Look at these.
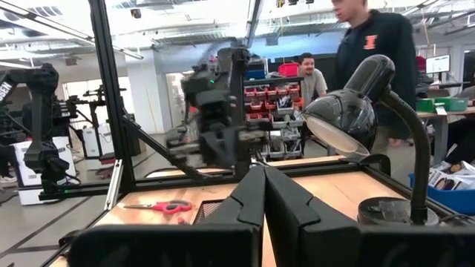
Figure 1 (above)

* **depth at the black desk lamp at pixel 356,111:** 37.3 centimetres
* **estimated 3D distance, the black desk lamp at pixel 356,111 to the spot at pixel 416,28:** 535.7 centimetres
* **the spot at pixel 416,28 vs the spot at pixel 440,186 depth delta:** 232.2 centimetres
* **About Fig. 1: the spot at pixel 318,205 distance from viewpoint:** 6.7 centimetres
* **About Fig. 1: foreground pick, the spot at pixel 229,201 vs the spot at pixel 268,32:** the spot at pixel 229,201
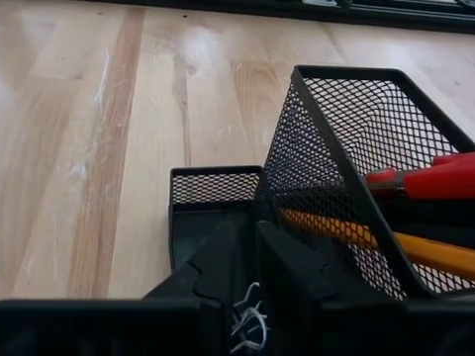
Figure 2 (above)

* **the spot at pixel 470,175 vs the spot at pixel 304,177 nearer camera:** the spot at pixel 470,175
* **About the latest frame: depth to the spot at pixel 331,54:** 37.2 centimetres
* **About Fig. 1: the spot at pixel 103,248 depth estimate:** 3.5 centimetres
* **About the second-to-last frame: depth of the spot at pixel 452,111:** 219.6 centimetres
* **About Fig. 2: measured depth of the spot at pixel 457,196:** 9.3 centimetres
